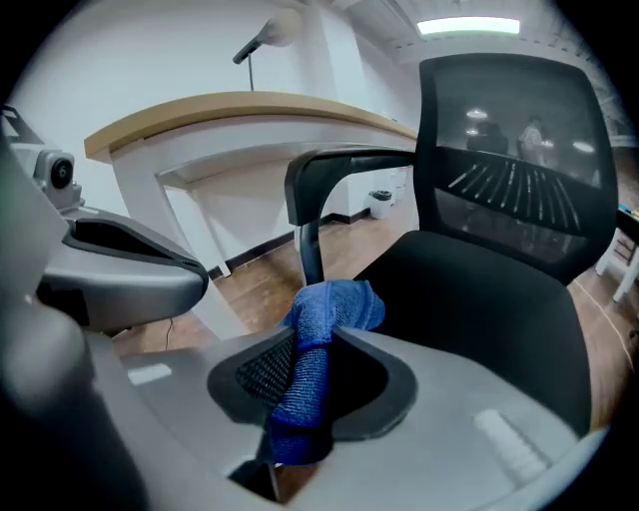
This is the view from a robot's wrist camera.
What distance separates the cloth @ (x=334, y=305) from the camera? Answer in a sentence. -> The cloth @ (x=334, y=305) appears at a camera distance of 4.4 inches.
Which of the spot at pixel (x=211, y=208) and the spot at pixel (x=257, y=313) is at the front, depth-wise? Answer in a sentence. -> Comparing how far the spot at pixel (x=211, y=208) and the spot at pixel (x=257, y=313) are from the camera, the nearer is the spot at pixel (x=257, y=313).
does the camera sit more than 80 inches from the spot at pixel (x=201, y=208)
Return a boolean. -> false
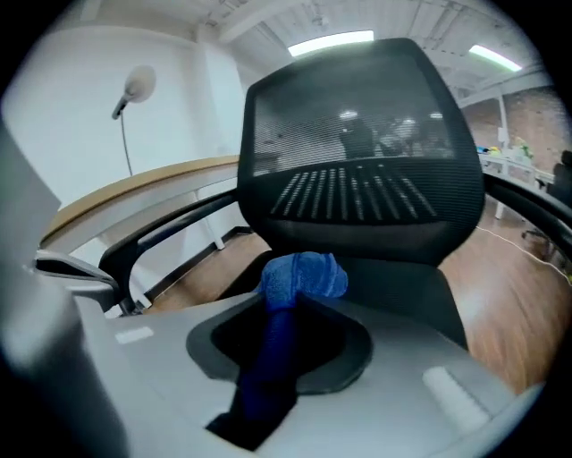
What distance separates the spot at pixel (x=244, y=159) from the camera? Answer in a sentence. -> The spot at pixel (x=244, y=159) appears at a camera distance of 12.1 inches.
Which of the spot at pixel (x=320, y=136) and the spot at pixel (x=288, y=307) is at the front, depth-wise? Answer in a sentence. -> Comparing how far the spot at pixel (x=320, y=136) and the spot at pixel (x=288, y=307) are from the camera, the nearer is the spot at pixel (x=288, y=307).
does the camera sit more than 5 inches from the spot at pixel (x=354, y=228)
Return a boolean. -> true
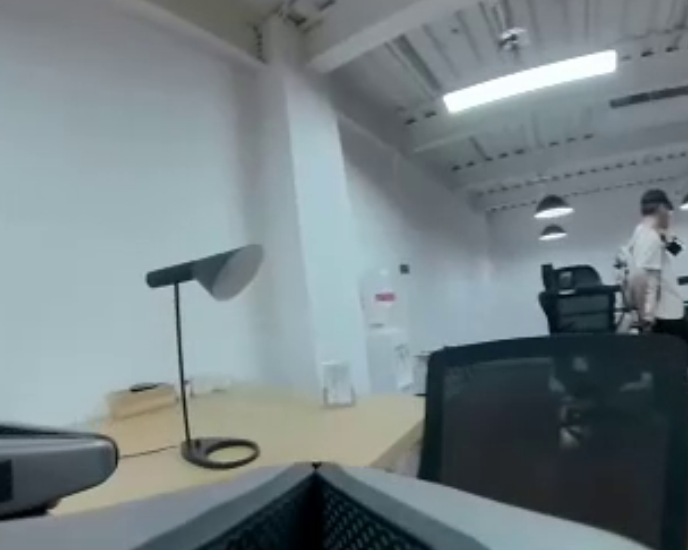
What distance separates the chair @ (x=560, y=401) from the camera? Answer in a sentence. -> The chair @ (x=560, y=401) appears at a camera distance of 20.6 inches.
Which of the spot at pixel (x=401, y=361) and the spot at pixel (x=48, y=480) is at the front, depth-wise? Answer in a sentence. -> Comparing how far the spot at pixel (x=401, y=361) and the spot at pixel (x=48, y=480) are from the camera, the nearer is the spot at pixel (x=48, y=480).
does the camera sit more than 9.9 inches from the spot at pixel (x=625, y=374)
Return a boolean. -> true
